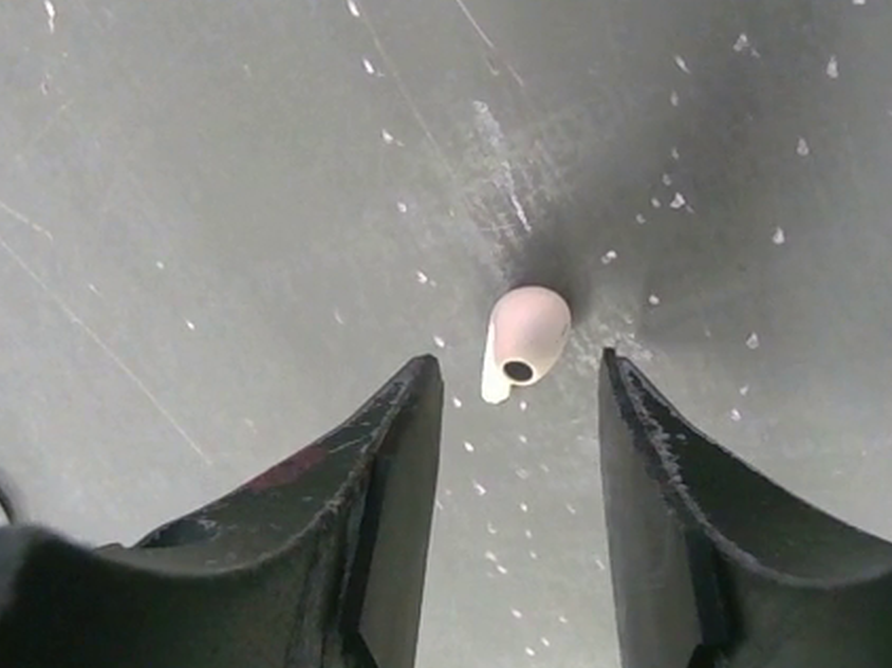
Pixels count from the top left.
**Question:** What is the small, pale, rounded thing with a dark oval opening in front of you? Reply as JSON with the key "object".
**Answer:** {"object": "earbud"}

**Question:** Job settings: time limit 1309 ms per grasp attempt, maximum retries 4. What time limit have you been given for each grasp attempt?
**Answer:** 1309 ms

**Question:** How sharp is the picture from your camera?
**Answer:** It is somewhat soft and grainy, though the main shapes are still clear.

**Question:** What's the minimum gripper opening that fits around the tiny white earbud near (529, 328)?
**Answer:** 1.4 cm.

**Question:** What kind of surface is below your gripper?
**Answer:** A scuffed, scratched grey surface

